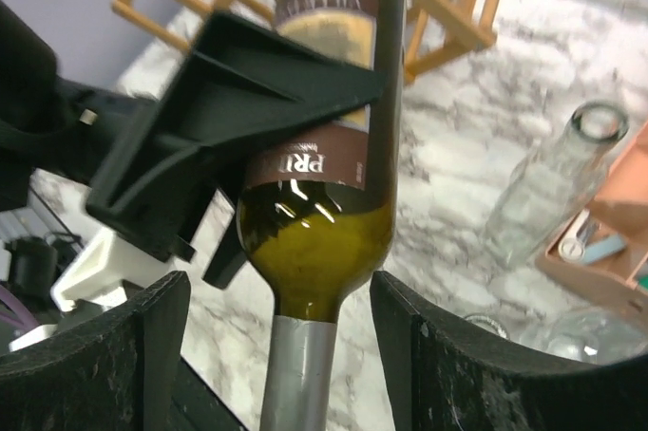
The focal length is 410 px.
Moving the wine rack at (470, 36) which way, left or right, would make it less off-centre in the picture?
left
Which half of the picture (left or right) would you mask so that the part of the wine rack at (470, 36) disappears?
right
